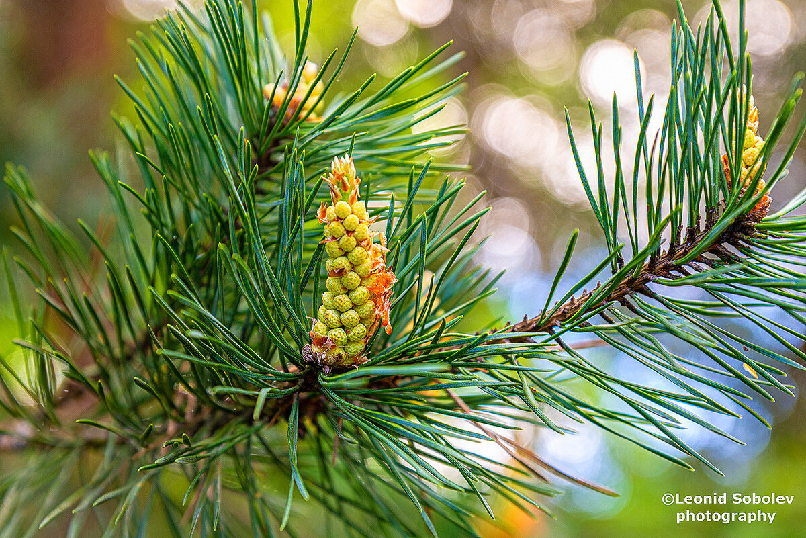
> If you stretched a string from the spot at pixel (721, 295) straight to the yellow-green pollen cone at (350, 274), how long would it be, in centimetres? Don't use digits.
Seven centimetres.
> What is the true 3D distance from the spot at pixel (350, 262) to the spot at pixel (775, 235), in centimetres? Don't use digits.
Eight centimetres.
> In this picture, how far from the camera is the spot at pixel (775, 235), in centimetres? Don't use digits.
Twelve centimetres.
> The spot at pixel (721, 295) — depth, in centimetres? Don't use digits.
Thirteen centimetres.
